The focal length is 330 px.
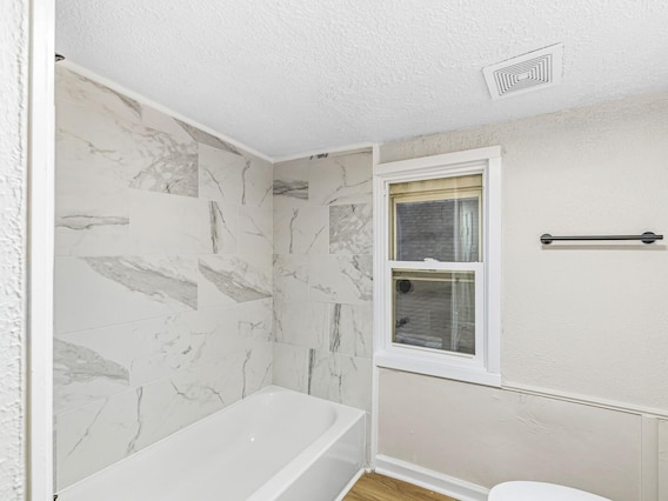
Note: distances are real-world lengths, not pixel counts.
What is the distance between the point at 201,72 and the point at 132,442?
1.78 metres

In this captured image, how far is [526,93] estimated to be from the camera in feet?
4.74

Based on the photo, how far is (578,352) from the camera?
5.02 ft

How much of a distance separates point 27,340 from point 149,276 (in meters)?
1.29

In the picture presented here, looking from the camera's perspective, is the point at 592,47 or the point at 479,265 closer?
the point at 592,47

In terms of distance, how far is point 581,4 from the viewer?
0.95 m

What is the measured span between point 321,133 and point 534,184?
1.23 m

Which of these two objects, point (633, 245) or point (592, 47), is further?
point (633, 245)

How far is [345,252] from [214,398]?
1230 mm

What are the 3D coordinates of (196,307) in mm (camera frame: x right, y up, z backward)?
(-803, -336, -1977)

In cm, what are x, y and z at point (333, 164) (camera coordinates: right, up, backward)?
(0, 60, -227)

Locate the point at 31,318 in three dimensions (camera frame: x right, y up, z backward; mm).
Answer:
(-478, -107, -543)

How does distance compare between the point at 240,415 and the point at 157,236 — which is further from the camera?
the point at 240,415

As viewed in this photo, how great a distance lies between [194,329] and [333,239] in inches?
40.1

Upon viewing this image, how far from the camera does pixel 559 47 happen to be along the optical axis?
3.72ft

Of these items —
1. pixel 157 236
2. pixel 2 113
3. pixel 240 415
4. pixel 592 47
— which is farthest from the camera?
pixel 240 415

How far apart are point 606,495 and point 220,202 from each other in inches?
99.5

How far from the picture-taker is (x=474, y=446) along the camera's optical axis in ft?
5.82

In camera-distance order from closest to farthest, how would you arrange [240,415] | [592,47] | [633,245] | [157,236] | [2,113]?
[2,113] < [592,47] < [633,245] < [157,236] < [240,415]

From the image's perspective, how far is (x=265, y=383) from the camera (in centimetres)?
248

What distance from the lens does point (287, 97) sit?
160 centimetres

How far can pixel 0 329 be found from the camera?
513mm

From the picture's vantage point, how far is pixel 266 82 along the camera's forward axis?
4.85ft
